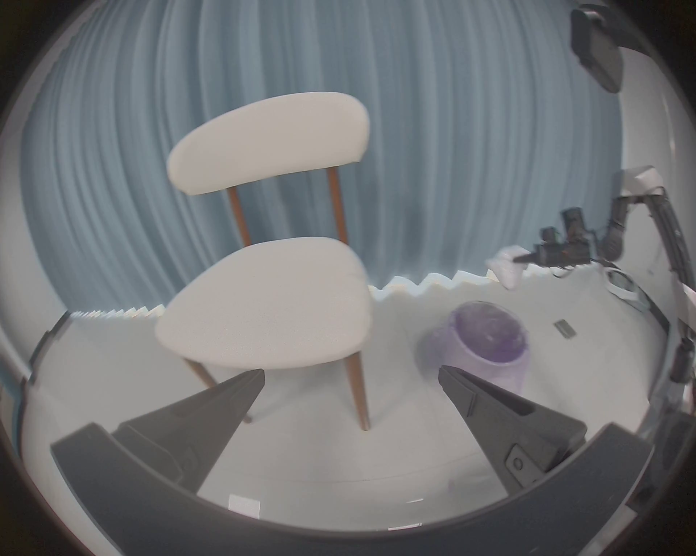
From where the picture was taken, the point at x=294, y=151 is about 0.361 m away.
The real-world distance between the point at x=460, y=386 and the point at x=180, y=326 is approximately 0.371 m.
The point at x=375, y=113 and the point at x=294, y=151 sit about 0.358 m from each other.
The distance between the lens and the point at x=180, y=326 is 0.242 m.
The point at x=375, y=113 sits 0.492 m from the camera.
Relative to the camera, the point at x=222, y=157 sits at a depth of 0.336 m.
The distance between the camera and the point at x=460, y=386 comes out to 0.067 m.
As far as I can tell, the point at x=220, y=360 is 0.206 m from the camera.
